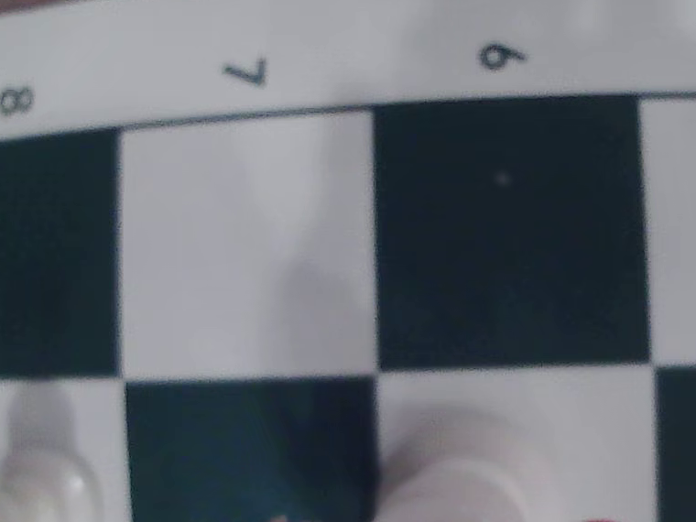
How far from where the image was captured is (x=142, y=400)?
163 mm

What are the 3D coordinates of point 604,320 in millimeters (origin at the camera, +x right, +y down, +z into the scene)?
(35, 8, 152)

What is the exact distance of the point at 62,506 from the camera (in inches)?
6.11

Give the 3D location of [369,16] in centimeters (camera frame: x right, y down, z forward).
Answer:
(0.3, -3.6, 16.3)

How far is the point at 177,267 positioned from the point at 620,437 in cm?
6.8

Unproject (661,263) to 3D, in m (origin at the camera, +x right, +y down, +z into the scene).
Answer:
(0.043, 0.000, 0.152)

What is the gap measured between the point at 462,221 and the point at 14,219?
0.228 ft

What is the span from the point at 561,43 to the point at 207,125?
53 mm

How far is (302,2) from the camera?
165mm

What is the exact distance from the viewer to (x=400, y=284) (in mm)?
158

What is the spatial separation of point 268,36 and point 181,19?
0.01m

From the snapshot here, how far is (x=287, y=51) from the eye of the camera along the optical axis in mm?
164

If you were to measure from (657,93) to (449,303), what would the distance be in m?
0.04

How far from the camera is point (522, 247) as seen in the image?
0.15m

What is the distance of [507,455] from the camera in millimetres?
152

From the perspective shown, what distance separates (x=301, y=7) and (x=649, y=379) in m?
0.07

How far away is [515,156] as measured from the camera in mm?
157

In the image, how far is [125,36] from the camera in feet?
0.56
